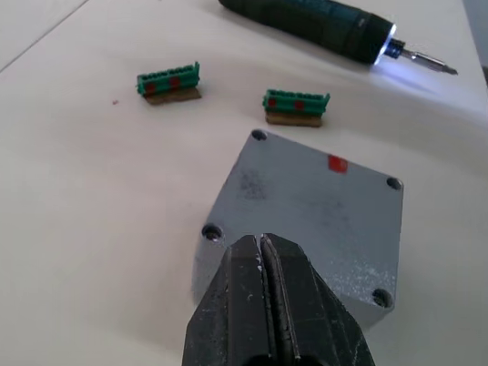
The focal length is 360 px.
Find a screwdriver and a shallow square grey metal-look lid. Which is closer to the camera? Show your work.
Screwdriver: at (348, 31), depth ≈ 28.3 cm
Shallow square grey metal-look lid: at (328, 204), depth ≈ 15.1 cm
Compare the depths: 15.1 < 28.3
Closer to the camera: shallow square grey metal-look lid
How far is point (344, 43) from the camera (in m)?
0.289
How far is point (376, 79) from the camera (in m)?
0.294
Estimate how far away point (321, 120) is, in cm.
25.2
